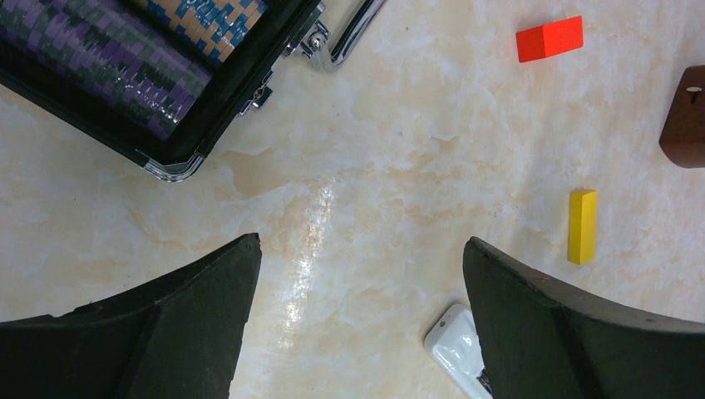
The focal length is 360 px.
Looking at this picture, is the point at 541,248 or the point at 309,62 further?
the point at 541,248

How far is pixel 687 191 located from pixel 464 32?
444 mm

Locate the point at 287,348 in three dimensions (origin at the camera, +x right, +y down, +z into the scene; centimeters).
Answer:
(-4.9, 10.2, 24.5)

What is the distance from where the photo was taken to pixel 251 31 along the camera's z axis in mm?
169

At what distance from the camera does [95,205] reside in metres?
0.183

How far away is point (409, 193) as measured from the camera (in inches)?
10.74

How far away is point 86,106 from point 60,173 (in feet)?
0.165

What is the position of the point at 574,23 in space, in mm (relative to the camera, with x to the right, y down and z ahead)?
(177, -144, 291)

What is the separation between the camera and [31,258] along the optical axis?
17.4 centimetres

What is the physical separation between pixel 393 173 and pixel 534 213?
0.167 meters

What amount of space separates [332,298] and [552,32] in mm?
267

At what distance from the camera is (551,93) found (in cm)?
32.9

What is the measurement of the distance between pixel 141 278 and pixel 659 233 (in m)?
0.582

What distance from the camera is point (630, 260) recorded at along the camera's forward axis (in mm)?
444

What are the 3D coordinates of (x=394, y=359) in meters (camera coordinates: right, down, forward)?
(0.029, 0.130, 0.291)

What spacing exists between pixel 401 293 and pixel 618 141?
1.010 feet

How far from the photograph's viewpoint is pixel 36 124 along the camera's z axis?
16.7 cm

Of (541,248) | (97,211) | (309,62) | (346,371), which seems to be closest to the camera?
(97,211)

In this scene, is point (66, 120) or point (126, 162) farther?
point (126, 162)

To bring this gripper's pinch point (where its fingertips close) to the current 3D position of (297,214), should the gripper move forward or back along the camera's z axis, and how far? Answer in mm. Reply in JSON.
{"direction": "forward", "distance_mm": 85}

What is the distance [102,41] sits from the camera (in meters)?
0.137

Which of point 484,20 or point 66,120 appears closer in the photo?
point 66,120

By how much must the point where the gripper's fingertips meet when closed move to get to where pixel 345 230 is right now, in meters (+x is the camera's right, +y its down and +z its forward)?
(-0.009, 0.002, 0.103)

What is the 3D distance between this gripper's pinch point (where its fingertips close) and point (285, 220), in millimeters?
95

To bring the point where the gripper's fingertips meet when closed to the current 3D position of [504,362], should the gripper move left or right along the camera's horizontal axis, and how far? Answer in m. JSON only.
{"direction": "right", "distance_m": 0.043}

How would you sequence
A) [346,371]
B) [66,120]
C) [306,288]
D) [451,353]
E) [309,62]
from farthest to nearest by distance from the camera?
1. [451,353]
2. [346,371]
3. [306,288]
4. [309,62]
5. [66,120]

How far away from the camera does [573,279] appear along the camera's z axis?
0.391 metres
